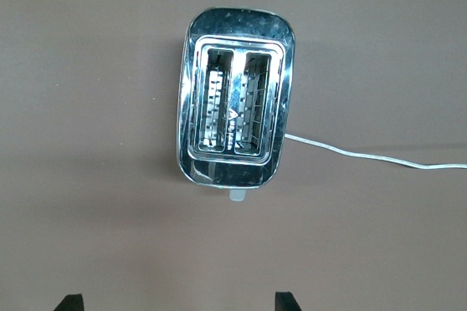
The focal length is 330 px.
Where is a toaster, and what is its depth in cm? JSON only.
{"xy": [235, 99], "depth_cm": 44.7}
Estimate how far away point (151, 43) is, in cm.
59.8
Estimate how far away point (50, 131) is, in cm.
63.9
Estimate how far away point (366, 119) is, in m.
0.627
